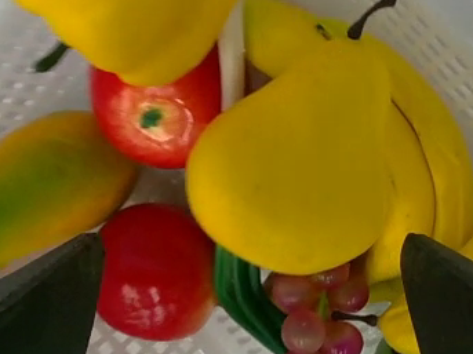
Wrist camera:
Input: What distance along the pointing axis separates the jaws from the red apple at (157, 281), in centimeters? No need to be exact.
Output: 5 cm
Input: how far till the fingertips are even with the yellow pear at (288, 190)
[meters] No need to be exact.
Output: 0.03 m
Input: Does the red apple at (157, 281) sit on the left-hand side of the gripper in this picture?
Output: yes
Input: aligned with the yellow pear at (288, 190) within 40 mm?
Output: yes
